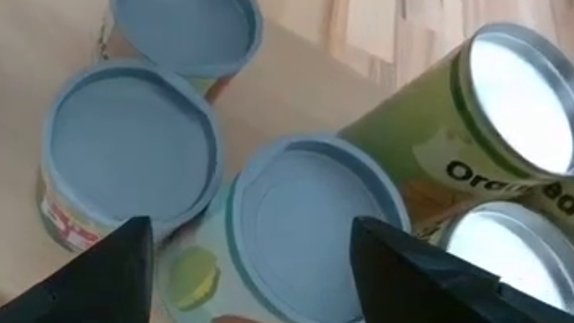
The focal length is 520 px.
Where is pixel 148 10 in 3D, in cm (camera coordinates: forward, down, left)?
(19.4, -5.8, 5.3)

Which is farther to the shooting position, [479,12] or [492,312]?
[479,12]

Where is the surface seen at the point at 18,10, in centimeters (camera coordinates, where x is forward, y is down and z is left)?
(23.1, -7.2, 12.8)

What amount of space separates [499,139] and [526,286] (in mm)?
50

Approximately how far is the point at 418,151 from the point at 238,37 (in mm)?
85

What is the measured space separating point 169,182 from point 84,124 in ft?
0.112

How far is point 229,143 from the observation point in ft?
0.860

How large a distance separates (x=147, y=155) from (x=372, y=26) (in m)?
0.283

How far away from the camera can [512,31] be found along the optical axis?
229mm

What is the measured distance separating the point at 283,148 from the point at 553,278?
3.97 inches

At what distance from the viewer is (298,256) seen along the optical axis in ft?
0.532

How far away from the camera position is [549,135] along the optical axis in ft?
0.696

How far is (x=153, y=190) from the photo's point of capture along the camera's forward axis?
0.169 meters

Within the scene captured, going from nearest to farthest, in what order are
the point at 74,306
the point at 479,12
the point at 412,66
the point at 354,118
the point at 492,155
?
the point at 74,306, the point at 492,155, the point at 354,118, the point at 412,66, the point at 479,12

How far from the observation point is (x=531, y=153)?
0.198 m

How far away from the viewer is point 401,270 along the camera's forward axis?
88 millimetres

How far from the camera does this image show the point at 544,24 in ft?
1.722

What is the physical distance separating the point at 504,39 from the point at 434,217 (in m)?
0.078

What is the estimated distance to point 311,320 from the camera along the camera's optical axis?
15.2 cm

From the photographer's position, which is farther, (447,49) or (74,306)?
(447,49)

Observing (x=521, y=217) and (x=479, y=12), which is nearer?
(x=521, y=217)

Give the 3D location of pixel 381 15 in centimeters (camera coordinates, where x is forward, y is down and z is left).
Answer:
(42.0, -11.5, -7.3)

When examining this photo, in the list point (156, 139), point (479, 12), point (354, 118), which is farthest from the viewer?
point (479, 12)
